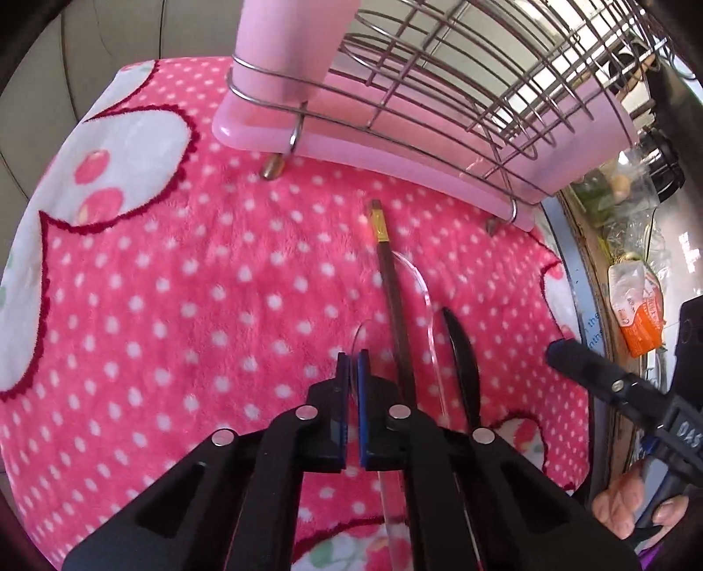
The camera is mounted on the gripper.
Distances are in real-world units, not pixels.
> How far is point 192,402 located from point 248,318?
0.048 metres
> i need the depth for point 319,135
0.128 metres
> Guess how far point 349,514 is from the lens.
0.101 metres
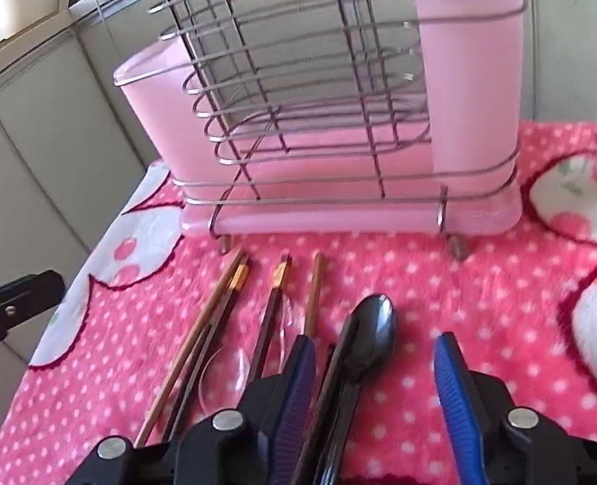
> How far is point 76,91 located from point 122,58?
0.162 metres
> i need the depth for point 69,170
0.955 metres
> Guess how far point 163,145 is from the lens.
0.292 metres
